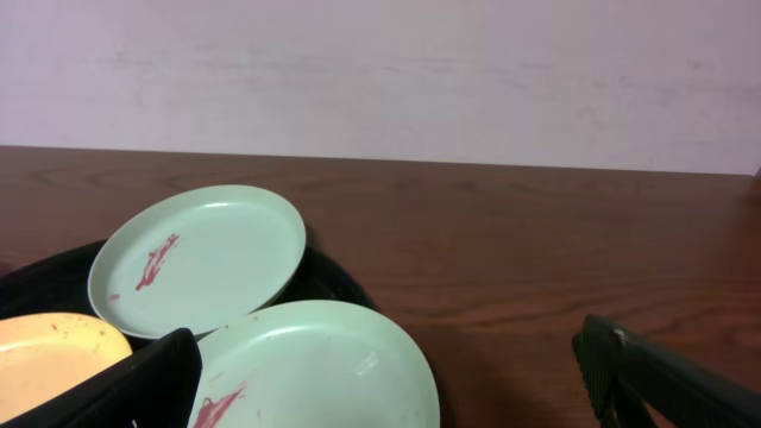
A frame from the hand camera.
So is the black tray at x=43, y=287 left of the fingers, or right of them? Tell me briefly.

Left, as far as I can tell.

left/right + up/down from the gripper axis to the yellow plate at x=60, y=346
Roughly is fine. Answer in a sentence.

Move the gripper 24 cm to the left and 14 cm down.

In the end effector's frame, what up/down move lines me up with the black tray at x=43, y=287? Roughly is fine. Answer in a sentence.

In the gripper frame, the vertical correction needed to align with the black tray at x=43, y=287 is 13 cm down.

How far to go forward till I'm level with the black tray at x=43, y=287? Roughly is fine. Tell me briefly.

Close to 21 cm.

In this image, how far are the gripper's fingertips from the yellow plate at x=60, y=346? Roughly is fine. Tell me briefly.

About 31 cm straight-line.

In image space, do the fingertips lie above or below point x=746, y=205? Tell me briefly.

In the image, the fingertips are below point x=746, y=205.

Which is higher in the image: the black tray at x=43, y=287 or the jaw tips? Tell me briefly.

In the image, the black tray at x=43, y=287 appears higher than the jaw tips.

